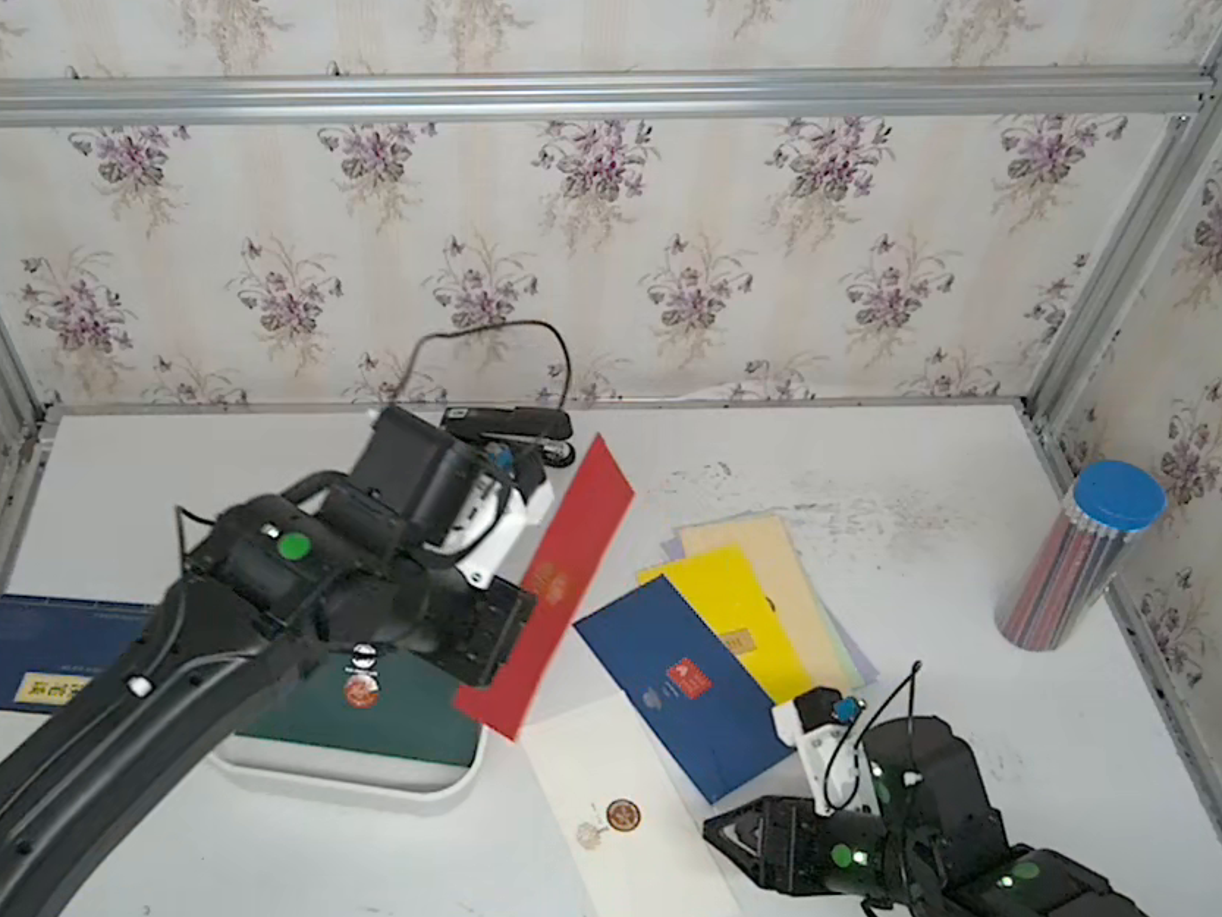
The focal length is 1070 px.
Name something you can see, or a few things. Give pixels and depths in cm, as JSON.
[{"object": "blue-lidded pencil tube", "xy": [1056, 580], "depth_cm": 95.3}]
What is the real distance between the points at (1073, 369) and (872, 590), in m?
0.390
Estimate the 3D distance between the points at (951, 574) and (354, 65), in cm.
76.9
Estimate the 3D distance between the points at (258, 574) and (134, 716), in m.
0.086
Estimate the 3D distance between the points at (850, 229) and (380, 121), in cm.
49.4
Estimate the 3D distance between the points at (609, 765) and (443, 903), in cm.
18.8
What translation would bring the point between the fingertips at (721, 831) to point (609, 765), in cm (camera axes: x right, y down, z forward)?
-7.8, -2.8, 10.1
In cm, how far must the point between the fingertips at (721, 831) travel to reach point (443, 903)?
23.2
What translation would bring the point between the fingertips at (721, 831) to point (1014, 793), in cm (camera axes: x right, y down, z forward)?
27.7, -0.6, 9.1
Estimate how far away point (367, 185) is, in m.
1.068
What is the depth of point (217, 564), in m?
0.510
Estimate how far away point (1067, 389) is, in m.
1.229
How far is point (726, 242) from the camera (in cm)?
112.2
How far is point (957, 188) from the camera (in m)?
1.080
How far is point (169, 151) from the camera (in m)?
1.036
